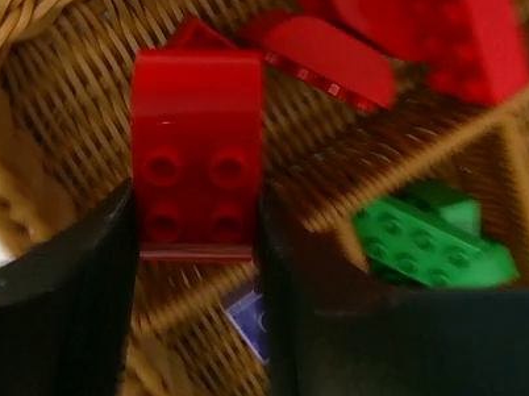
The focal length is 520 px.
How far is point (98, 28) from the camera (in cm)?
19.5
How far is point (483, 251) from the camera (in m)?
0.227
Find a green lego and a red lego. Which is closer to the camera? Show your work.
Green lego: pixel (434, 196), depth ≈ 24.3 cm
Red lego: pixel (198, 100), depth ≈ 12.4 cm
Compare the depths: 12.4 < 24.3
Closer to the camera: red lego
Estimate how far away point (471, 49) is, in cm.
17.7
